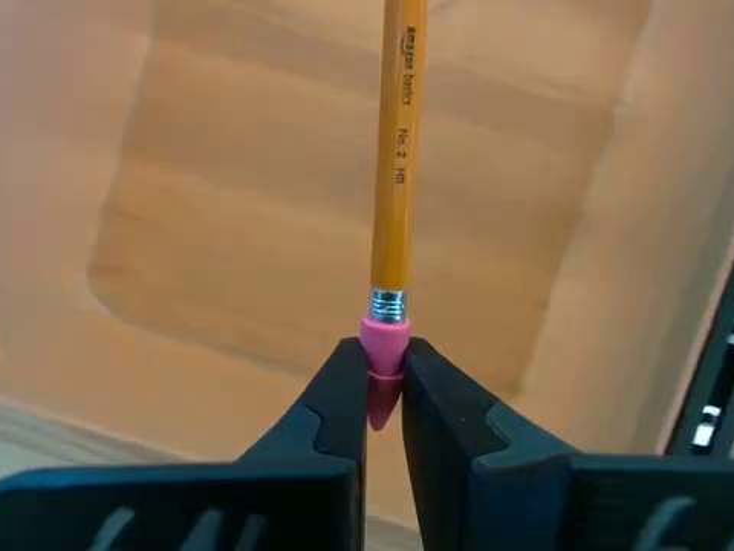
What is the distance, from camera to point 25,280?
17.9 cm

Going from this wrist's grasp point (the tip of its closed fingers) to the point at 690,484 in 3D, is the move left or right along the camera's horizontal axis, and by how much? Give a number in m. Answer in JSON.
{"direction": "right", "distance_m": 0.019}

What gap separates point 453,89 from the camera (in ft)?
0.591

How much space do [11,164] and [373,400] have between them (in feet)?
0.550

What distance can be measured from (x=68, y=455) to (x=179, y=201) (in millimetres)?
108

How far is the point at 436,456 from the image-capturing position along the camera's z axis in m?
0.080

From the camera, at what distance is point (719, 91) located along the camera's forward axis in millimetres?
184

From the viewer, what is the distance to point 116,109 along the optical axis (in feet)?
0.577

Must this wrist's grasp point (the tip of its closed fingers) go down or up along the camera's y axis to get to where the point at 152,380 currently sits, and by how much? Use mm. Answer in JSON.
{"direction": "down", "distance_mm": 21}

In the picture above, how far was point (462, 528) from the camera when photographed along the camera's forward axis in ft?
0.229

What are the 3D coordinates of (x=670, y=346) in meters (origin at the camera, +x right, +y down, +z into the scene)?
(0.114, 0.027, 0.191)

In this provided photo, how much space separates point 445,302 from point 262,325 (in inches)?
2.73

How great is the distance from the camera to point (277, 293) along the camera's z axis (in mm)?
184

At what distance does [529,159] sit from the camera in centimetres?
18.4

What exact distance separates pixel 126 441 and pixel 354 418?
0.154m

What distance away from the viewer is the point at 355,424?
0.227 feet

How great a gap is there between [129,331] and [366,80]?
0.421 ft

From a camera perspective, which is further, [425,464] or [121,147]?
[121,147]

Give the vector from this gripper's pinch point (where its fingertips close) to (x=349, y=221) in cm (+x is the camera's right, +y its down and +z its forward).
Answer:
(-1.1, -3.9, 7.4)

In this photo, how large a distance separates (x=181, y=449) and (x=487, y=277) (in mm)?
134

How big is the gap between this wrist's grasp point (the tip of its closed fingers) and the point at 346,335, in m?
0.078

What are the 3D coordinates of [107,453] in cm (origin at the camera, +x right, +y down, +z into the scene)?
(-10.1, 6.9, 18.6)

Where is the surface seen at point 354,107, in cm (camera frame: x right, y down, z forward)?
(-0.5, -6.1, 18.0)

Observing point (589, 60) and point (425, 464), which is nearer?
point (425, 464)

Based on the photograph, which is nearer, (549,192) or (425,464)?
(425,464)
